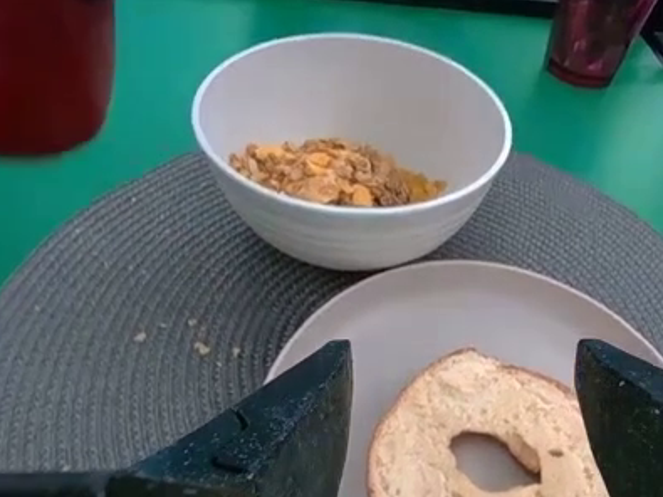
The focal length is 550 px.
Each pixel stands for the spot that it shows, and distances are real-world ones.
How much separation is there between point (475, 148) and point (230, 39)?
0.851ft

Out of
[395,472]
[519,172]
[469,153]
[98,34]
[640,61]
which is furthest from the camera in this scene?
[640,61]

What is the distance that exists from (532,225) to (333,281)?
12.7 cm

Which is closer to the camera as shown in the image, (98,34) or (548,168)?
(98,34)

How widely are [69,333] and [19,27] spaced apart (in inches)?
6.41

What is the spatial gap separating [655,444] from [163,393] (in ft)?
0.680

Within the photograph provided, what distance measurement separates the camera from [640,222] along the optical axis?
0.319m

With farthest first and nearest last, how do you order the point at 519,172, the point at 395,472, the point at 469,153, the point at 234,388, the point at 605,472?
the point at 519,172 → the point at 469,153 → the point at 234,388 → the point at 395,472 → the point at 605,472

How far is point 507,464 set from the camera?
20.5 centimetres

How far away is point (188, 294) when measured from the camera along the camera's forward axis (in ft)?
0.907

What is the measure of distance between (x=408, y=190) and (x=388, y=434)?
0.147m

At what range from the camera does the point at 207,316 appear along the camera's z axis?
0.267 metres

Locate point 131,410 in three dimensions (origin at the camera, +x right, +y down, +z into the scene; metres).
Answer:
(-0.081, 0.067, 0.234)

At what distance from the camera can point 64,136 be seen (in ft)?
0.493

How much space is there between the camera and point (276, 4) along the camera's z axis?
507mm

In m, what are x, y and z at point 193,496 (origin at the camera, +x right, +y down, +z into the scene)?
(-0.012, 0.021, 0.047)

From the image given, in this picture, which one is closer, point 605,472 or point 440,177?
point 605,472

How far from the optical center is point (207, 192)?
0.327m

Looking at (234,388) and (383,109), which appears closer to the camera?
(234,388)

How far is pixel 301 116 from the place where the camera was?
32.6cm

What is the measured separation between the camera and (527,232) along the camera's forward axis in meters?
0.310

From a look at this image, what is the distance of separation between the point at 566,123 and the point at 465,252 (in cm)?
17.4

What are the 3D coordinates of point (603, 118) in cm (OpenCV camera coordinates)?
(21.4, -10.4, 40.6)
